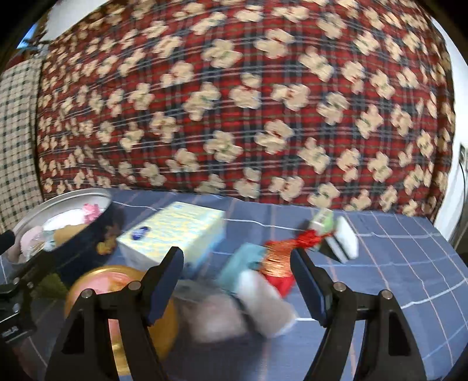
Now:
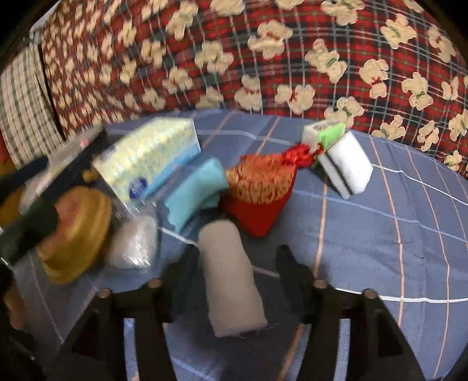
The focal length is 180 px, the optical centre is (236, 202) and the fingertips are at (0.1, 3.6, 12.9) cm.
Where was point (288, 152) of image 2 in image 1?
[301, 237]
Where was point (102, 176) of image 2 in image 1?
[140, 255]
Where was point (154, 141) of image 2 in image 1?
[197, 227]
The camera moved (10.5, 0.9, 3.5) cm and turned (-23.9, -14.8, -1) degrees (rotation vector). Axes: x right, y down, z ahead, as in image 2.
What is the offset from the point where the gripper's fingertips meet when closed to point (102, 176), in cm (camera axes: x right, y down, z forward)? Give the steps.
In image 1: (140, 255)
Lens distortion: too large to triangulate
Depth ≈ 16.2 cm
Right of the camera ≈ -15.2 cm
Down from the camera ≈ -2.9 cm
Offset = (right, down, depth) - fingertips = (-15.2, -2.9, 16.2) - (0.1, 3.6, 12.9) = (-15.3, -6.5, 3.3) cm
If I closed now, would that point be between the fingertips? no
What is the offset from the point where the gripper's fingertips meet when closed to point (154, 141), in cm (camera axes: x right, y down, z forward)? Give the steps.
In image 1: (197, 227)
Lens distortion: too large to triangulate
Depth ≈ 18.2 cm
Right of the camera ≈ -9.4 cm
Down from the camera ≈ -6.9 cm
Offset = (right, down, depth) - fingertips = (-9.4, -6.9, 18.2) - (0.1, 3.6, 12.9) = (-9.5, -10.5, 5.3) cm
If I closed now, would that point be between the fingertips? no
